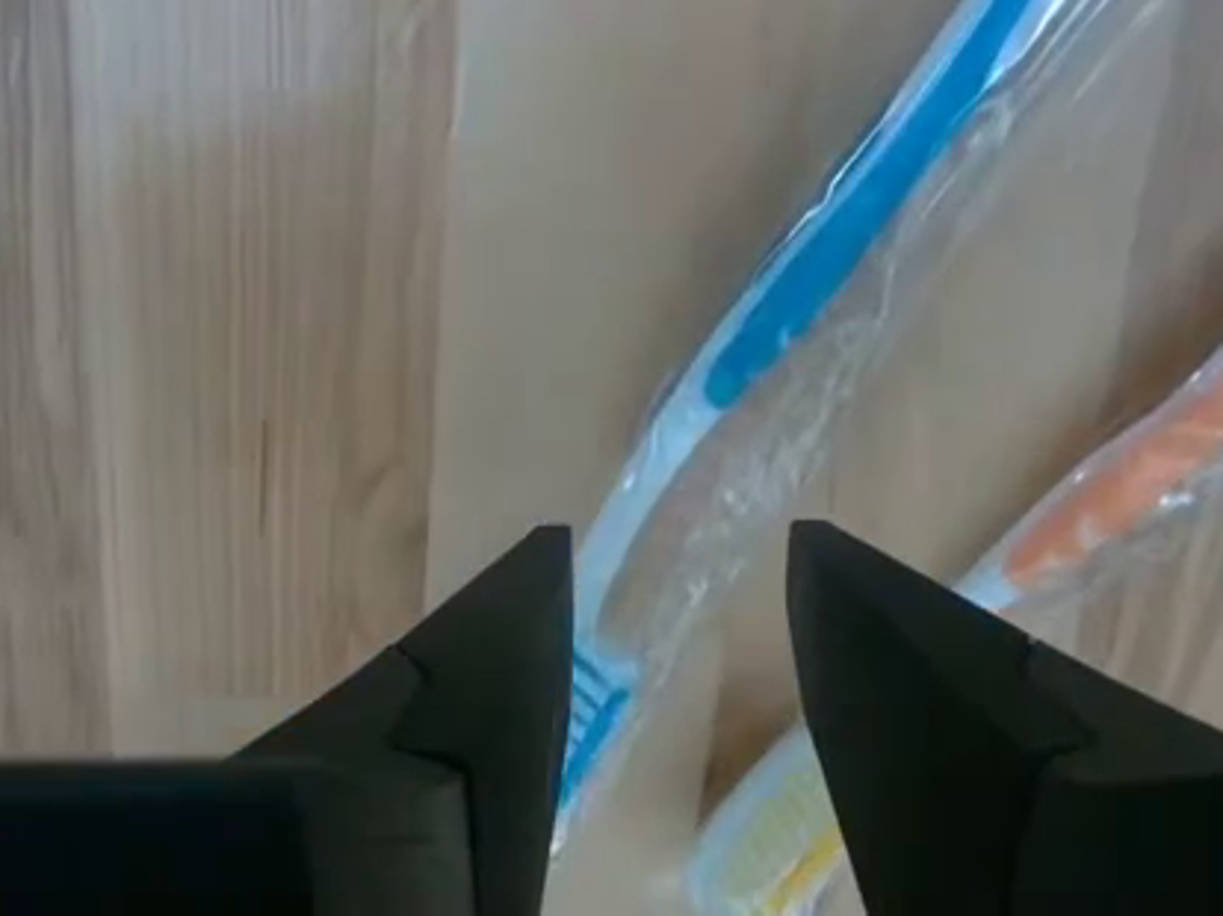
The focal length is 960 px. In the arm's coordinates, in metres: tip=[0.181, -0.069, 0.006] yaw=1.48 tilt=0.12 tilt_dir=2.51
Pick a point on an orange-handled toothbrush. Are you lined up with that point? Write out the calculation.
Orange-handled toothbrush: pixel (1189, 429)
Spot straight below the gripper: (671, 503)
Offset right in the image ≈ 0.072 m
Offset up in the image ≈ 0.009 m
Image right, in the arm's axes = (cos(yaw), sin(yaw)) = (cos(1.48), sin(1.48)) = (0.091, 0.996)
Image up, in the arm's axes = (-sin(yaw), cos(yaw)) = (-0.996, 0.091)
Move = offset right * image right + offset up * image up = 0.072 * (0.091, 0.996) + 0.009 * (-0.996, 0.091) = (-0.002, 0.073) m
Goal = tip + move = (0.181, -0.069) + (-0.002, 0.073) = (0.179, 0.004) m
Length of the move = sqrt((-0.002)^2 + 0.073^2) = 0.073 m
Lined up (within 0.02 m)? 0.073 >= 0.02, so no
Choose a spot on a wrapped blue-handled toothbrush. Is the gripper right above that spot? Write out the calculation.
Wrapped blue-handled toothbrush: pixel (837, 323)
Spot straight below the gripper: (671, 503)
Offset right in the image ≈ 0.021 m
Offset up in the image ≈ 0.024 m
Image right, in the arm's axes = (cos(yaw), sin(yaw)) = (cos(1.48), sin(1.48)) = (0.091, 0.996)
Image up, in the arm's axes = (-sin(yaw), cos(yaw)) = (-0.996, 0.091)
Move = offset right * image right + offset up * image up = 0.021 * (0.091, 0.996) + 0.024 * (-0.996, 0.091) = (-0.022, 0.023) m
Goal = tip + move = (0.181, -0.069) + (-0.022, 0.023) = (0.159, -0.046) m
Length of the move = sqrt((-0.022)^2 + 0.023^2) = 0.032 m
Lined up (within 0.02 m)? 0.032 >= 0.02, so no
